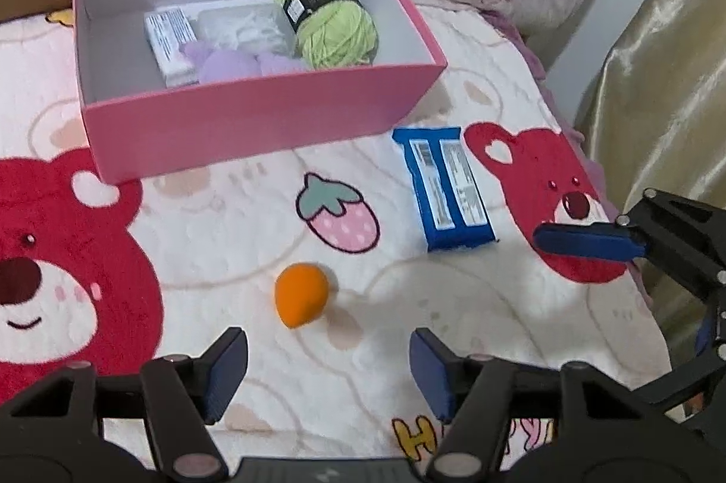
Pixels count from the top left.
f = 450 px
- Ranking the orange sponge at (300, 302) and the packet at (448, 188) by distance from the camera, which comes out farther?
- I think the packet.
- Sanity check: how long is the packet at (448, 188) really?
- Around 12.5 centimetres long.
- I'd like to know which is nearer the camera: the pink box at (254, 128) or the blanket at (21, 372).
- The blanket is nearer the lens.
